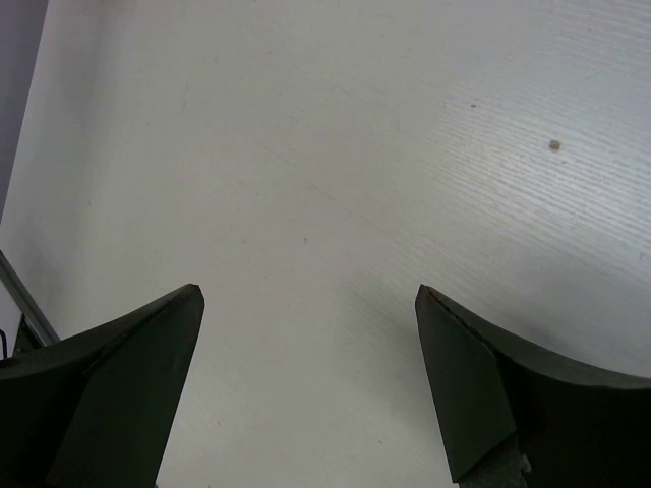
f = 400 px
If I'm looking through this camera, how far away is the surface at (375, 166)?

0.292 m

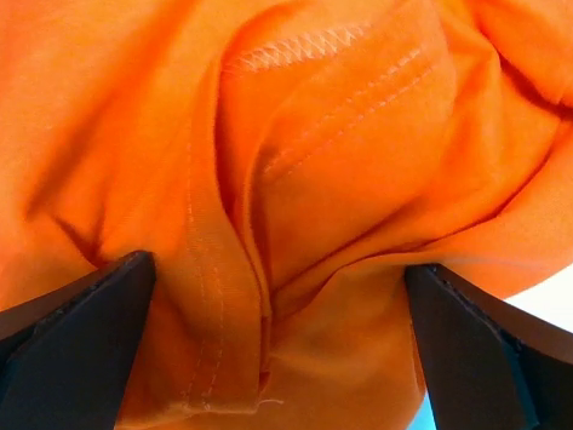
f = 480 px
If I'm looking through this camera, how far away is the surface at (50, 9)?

0.130 m

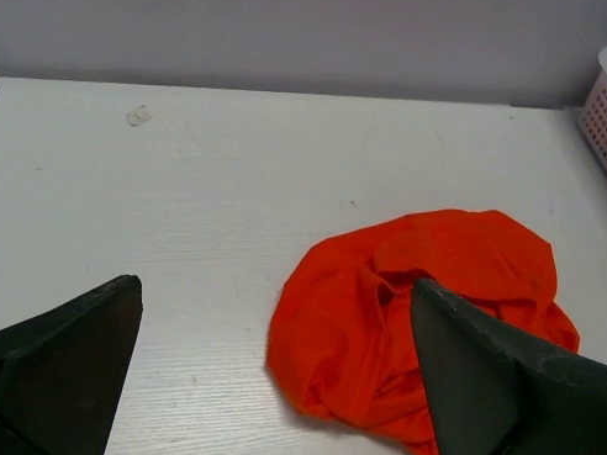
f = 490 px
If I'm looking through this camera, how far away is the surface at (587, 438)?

0.060 m

